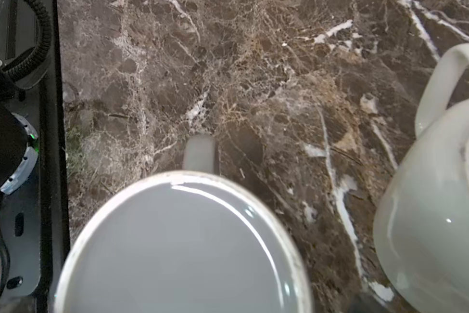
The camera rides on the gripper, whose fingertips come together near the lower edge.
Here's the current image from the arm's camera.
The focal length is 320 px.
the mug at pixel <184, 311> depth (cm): 10
